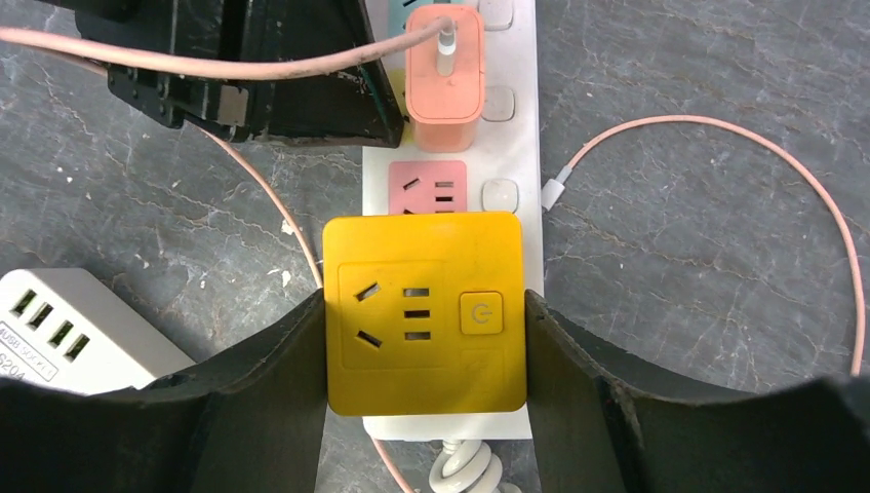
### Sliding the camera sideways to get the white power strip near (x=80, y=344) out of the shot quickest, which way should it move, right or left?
right

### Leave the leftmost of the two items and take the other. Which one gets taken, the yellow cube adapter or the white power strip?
the yellow cube adapter

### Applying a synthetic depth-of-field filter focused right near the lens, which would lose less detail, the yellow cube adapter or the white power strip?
the yellow cube adapter

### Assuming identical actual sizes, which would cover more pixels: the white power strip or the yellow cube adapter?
the yellow cube adapter

